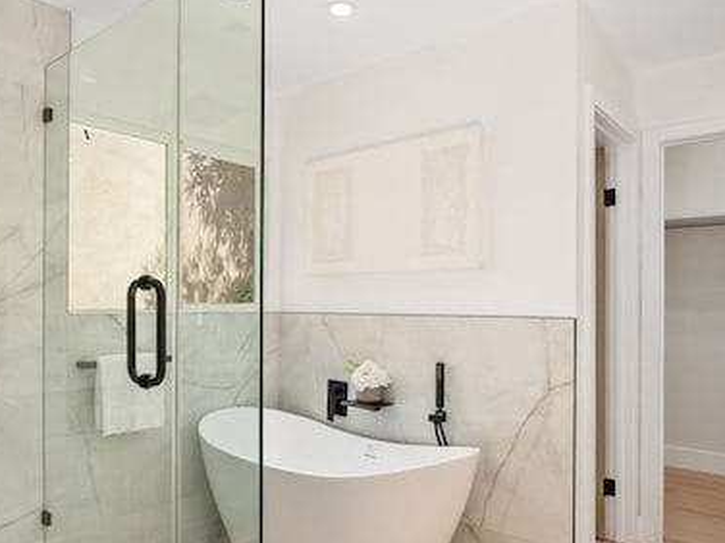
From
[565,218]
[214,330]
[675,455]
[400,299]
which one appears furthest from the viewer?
[675,455]

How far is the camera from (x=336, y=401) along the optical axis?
3.16 m

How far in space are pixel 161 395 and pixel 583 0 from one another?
2.31 metres

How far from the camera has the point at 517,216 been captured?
2680mm

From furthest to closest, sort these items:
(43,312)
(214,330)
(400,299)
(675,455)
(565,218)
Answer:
(675,455)
(400,299)
(565,218)
(43,312)
(214,330)

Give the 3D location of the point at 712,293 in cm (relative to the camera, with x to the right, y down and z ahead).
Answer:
(258, 18, 468)

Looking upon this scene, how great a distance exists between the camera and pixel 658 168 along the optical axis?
10.9 ft

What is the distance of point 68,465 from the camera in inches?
81.3

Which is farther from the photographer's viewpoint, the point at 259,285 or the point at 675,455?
the point at 675,455

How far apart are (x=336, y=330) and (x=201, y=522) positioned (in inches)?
67.5

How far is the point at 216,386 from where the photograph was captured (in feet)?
5.36

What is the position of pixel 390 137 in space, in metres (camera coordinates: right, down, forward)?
(0.13, -0.68, 3.13)

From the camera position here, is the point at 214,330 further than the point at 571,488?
No

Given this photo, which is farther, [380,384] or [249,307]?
[380,384]

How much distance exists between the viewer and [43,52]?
2.21 meters

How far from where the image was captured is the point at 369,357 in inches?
122

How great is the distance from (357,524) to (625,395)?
1.79m

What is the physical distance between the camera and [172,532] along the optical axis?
165cm

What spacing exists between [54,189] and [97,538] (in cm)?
125

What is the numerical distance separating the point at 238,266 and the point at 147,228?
0.33 m

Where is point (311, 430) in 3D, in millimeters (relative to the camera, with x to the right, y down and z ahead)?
(-280, 851, 3107)

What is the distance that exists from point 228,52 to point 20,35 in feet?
3.56

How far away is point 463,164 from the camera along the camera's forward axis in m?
2.82
